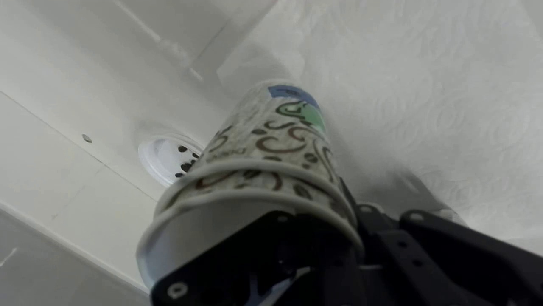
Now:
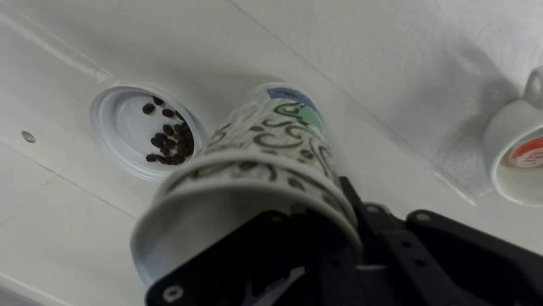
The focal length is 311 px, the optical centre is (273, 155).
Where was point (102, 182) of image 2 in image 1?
[138, 177]
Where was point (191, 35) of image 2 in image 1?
[221, 117]
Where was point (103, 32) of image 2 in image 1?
[157, 98]
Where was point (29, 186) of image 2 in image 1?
[86, 175]
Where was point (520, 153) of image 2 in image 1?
hidden
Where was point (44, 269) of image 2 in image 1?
[96, 241]
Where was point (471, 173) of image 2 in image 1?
hidden
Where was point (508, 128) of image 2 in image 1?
hidden
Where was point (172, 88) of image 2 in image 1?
[202, 140]
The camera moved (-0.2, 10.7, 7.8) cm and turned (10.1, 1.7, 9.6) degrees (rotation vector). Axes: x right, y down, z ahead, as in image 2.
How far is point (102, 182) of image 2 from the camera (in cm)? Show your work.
In image 1: (138, 177)
Lens distortion: small
Corrected for the turn = (138, 177) rotated by (-10.1, -1.7, -9.6) degrees = (132, 258)
Shift in y = 258 - 182 = 76 px
Pixels from centre = 258 - 155 = 103 px
Depth = (focal length * move down - pixels from centre * move ahead) / shift = (311 * 10.7 - 103 * 7.8) / 76 = (3327.7 - 803.4) / 76 = 2524.3 / 76 = 33.2 cm
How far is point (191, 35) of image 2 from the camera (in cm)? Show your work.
In image 1: (221, 117)
Lens distortion: small
Corrected for the turn = (221, 117) rotated by (-10.1, -1.7, -9.6) degrees = (211, 182)
Shift in y = 182 - 35 = 147 px
Pixels from centre = 182 - 155 = 27 px
Depth = (focal length * move down - pixels from centre * move ahead) / shift = (311 * 10.7 - 27 * 7.8) / 147 = (3327.7 - 210.6) / 147 = 3117.1 / 147 = 21.2 cm
